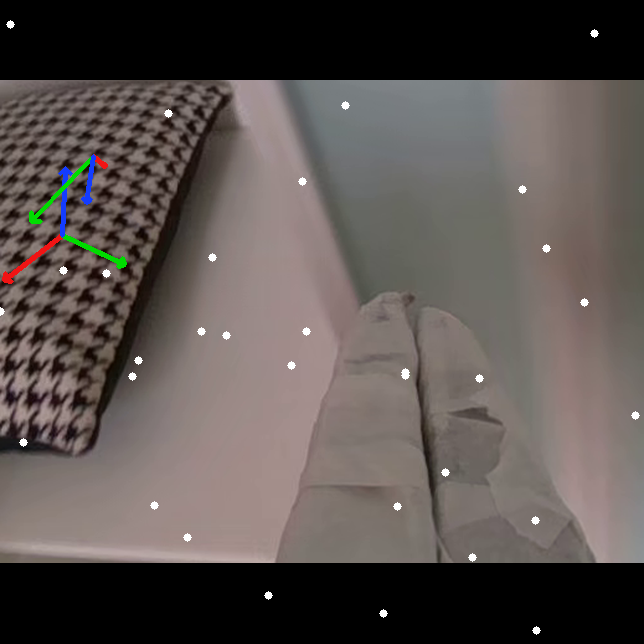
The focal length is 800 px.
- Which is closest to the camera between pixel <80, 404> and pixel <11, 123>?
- pixel <80, 404>
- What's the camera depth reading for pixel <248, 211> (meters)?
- 0.732 m
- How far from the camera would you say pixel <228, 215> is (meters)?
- 0.736 m
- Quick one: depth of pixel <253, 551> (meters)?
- 0.504 m
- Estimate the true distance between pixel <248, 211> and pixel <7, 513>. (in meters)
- 0.327 m
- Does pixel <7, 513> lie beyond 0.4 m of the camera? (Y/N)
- Y
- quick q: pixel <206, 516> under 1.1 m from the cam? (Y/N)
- Y
